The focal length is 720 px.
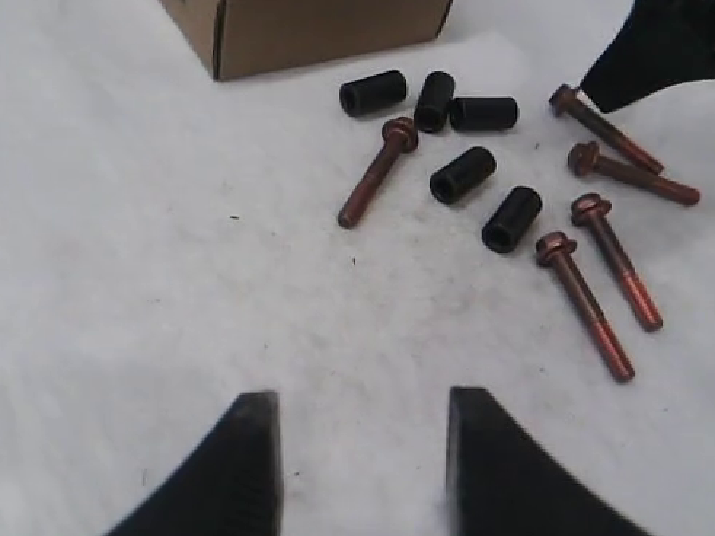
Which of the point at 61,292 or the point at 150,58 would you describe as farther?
the point at 150,58

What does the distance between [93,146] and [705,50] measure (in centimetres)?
27.1

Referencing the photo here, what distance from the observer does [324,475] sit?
0.259m

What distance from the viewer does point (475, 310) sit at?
0.322 m

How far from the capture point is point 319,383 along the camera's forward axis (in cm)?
28.1

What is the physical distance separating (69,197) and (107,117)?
55 mm

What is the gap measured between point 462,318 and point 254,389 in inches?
3.90

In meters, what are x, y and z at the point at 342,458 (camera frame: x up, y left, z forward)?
(-0.069, 0.005, 0.264)

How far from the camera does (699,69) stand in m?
0.310

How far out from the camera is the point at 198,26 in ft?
1.220

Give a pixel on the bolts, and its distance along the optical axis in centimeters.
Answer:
(584, 305), 32.9 centimeters

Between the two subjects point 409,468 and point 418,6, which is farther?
point 418,6

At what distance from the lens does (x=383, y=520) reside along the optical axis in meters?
0.254

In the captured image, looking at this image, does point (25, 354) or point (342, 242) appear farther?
point (342, 242)

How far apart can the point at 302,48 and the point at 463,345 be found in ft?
0.598

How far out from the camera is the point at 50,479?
23.7 centimetres

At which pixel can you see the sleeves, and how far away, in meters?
(463, 172), 0.353 meters

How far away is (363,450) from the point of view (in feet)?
0.879

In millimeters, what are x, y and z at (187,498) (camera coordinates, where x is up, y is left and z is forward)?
(-27, 20, 85)
